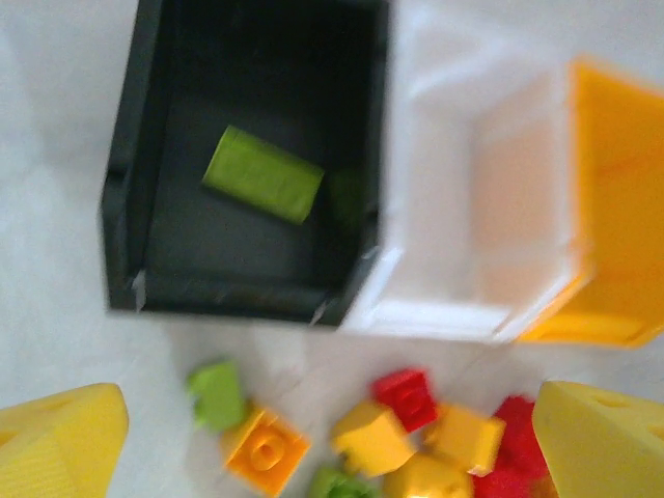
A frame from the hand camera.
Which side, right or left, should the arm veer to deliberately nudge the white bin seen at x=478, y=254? right
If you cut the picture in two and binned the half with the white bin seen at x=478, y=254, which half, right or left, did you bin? right
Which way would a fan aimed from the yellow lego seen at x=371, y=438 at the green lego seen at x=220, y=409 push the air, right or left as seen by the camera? left
